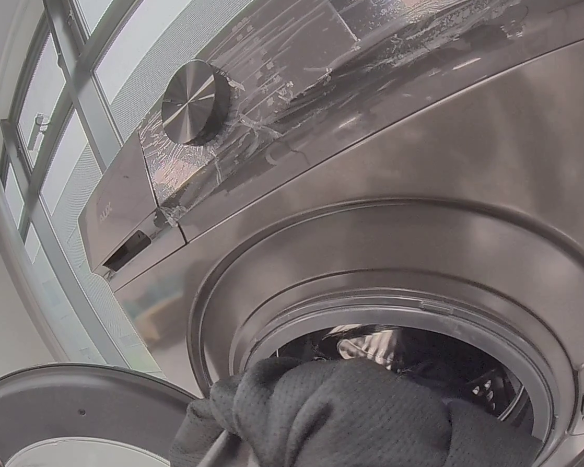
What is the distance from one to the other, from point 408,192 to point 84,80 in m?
1.872

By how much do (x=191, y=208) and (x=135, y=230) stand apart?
0.081 metres

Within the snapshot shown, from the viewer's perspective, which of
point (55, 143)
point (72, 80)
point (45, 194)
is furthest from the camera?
point (45, 194)

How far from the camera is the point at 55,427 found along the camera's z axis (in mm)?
190

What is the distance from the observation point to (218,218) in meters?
0.202

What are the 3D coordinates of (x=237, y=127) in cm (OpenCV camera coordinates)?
(-3.4, -6.8, 16.6)

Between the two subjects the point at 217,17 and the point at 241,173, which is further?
the point at 217,17

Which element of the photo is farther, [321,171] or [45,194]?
[45,194]

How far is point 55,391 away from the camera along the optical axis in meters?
0.201

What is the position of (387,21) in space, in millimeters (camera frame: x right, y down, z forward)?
(49, -107, 114)

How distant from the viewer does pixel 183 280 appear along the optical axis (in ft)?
0.809

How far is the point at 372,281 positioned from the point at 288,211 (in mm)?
75

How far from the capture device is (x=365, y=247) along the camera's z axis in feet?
0.575

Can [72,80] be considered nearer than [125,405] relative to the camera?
No

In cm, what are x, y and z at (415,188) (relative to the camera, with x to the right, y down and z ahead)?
(6.8, -2.5, 14.3)

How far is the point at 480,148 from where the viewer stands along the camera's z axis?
12.3cm

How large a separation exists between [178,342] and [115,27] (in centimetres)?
166.3

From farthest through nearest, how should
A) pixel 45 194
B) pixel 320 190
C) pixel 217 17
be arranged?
pixel 45 194 > pixel 217 17 > pixel 320 190

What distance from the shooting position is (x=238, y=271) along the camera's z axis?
0.222 metres

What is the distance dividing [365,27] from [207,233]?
0.579 ft

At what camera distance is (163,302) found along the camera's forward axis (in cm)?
27.6

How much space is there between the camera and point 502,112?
0.369 feet

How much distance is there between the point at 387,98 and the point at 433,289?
0.392 ft
